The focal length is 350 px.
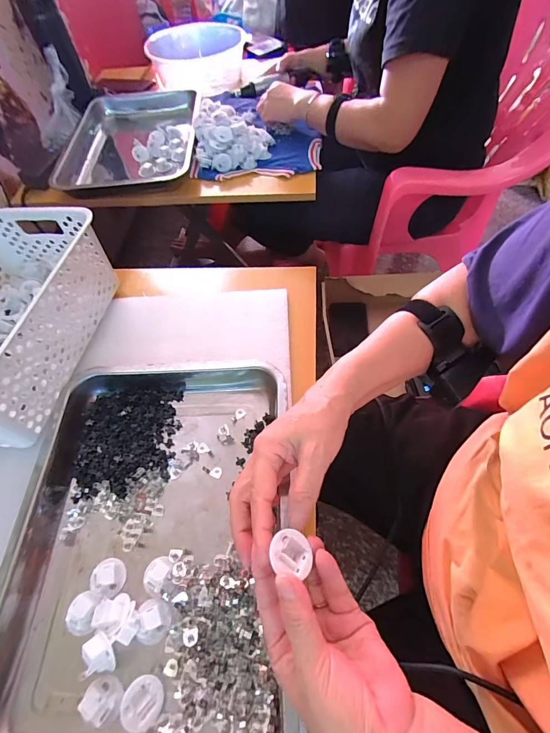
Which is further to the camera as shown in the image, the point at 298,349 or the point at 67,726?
the point at 298,349

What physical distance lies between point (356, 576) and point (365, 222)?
827 millimetres

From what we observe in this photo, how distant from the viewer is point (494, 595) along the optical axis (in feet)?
0.966

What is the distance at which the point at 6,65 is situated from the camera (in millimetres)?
703

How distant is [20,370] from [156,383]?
0.476ft

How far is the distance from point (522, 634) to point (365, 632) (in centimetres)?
12.1

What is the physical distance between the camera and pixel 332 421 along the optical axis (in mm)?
303

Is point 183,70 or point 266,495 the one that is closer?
point 266,495

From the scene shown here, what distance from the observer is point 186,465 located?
41.5cm

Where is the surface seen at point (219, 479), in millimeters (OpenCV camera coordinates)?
(-64, 129, 404)

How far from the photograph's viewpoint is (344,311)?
885 millimetres

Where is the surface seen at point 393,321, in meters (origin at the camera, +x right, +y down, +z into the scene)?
(0.122, -0.046, 0.365)

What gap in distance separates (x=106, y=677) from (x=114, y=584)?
72 millimetres

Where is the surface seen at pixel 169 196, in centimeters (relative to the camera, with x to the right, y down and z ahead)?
(-20.6, -33.4, 69.5)

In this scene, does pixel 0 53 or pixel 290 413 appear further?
pixel 0 53

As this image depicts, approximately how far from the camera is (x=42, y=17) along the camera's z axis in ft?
2.283

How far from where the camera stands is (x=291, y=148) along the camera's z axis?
75.2 cm

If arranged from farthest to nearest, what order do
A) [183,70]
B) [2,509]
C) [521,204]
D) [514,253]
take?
1. [521,204]
2. [183,70]
3. [2,509]
4. [514,253]

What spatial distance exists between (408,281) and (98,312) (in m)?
0.587

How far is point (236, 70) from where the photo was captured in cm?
91.6

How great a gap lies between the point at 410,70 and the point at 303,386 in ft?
1.693

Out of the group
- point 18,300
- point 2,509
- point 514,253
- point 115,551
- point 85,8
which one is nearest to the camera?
point 514,253

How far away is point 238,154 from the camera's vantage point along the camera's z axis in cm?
71.4
